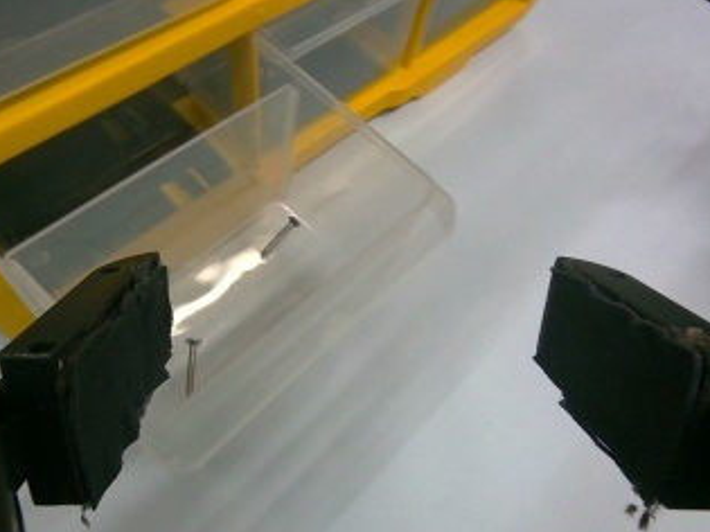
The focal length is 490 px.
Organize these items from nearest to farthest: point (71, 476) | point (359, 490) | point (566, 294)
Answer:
1. point (71, 476)
2. point (566, 294)
3. point (359, 490)

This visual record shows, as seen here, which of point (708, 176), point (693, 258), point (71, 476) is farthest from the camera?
point (708, 176)

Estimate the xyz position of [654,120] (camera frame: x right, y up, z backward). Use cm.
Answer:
(20.3, 9.9, -35.2)

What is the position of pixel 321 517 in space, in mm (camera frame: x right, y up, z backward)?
(-15, -105, -203)

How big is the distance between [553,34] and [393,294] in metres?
0.257

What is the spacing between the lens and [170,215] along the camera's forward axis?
0.599 feet

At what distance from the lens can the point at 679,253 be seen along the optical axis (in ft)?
0.992

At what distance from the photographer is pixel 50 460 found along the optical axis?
0.063 meters

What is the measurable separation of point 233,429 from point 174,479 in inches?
3.76

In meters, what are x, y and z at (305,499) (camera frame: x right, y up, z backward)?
(-0.021, -0.098, -0.204)

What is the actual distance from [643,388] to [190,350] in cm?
18.9

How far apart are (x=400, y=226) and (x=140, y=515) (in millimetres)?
155

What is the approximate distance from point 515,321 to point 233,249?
151 mm

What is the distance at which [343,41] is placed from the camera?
23.3 centimetres

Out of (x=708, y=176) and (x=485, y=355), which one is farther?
(x=708, y=176)

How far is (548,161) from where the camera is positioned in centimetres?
31.8

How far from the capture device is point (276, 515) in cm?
20.0

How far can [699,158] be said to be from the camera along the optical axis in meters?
0.342

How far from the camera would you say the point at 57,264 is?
14.7cm

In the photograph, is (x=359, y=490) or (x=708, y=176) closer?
(x=359, y=490)

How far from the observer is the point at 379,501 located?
0.689ft

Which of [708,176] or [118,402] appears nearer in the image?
[118,402]

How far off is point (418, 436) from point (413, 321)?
2.20 inches
